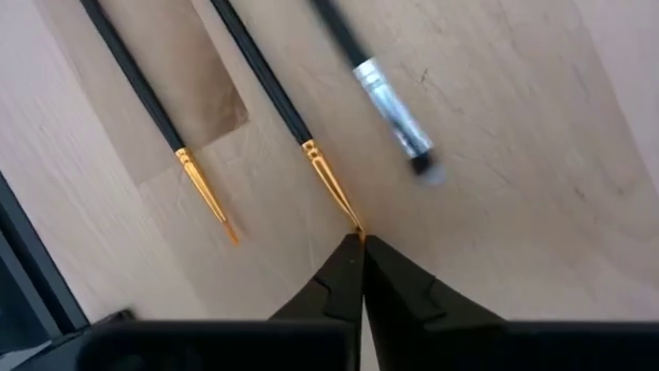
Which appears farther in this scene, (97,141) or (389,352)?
(97,141)

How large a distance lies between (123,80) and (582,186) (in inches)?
5.33

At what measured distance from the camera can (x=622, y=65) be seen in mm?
85

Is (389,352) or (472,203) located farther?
(472,203)

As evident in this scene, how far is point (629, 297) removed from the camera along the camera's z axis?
0.314 ft

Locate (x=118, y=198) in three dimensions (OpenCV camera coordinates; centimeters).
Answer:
(-6.8, 0.4, 11.2)

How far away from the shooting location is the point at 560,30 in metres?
0.09

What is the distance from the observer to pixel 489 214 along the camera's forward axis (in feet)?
0.32

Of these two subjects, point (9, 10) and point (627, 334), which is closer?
point (627, 334)

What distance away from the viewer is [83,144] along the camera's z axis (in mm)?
110

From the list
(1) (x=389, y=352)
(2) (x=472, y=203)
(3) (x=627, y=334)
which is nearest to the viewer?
(3) (x=627, y=334)

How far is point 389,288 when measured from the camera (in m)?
0.07

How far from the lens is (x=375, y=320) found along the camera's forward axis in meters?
0.09

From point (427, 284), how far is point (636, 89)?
2.80 inches

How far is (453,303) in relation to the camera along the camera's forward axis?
0.209 feet

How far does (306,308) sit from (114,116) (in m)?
0.09

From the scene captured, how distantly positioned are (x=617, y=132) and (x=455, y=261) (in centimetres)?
5.2

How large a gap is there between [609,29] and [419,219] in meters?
0.07

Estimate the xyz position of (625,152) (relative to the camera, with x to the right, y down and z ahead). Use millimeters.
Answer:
(75, -8, 89)

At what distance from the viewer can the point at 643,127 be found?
87 mm

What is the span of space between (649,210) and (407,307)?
0.248 ft

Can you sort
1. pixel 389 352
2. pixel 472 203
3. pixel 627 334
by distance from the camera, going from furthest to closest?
1. pixel 472 203
2. pixel 389 352
3. pixel 627 334

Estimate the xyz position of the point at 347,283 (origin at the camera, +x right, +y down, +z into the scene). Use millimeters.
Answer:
(4, 20, 72)
